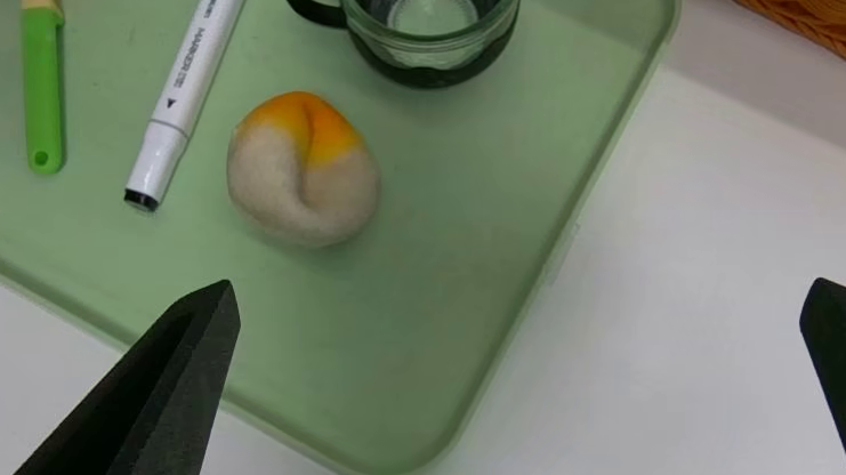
- Find the true width of the white-and-orange bun. (in cm) Digits only.
= 6.0
- Please determine how far apart the white marker @ x=176, y=112 and the white-and-orange bun @ x=303, y=167 are. (in cm) Digits only.
= 7.5
